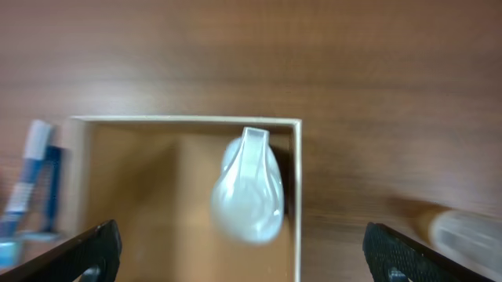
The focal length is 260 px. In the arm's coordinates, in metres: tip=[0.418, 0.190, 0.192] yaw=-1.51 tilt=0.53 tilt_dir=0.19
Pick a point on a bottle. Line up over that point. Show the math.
Bottle: pixel (248, 193)
Going straight down, the gripper lands at: (254, 213)
Gap right in the image ≈ -0.002 m
Gap up in the image ≈ 0.011 m
Image right, in the arm's axes = (cos(yaw), sin(yaw)) = (cos(-1.51), sin(-1.51)) = (0.061, -0.998)
Image up, in the arm's axes = (-sin(yaw), cos(yaw)) = (0.998, 0.061)
Move = gap right × image right + gap up × image up = -0.002 × (0.061, -0.998) + 0.011 × (0.998, 0.061) = (0.011, 0.003) m
Target = tip + move = (0.418, 0.190) + (0.011, 0.003) = (0.429, 0.193) m
Distance to move = √(0.011² + 0.003²) = 0.011 m
Lined up to begin with (within 0.02 m)? 0.011 < 0.02, so yes
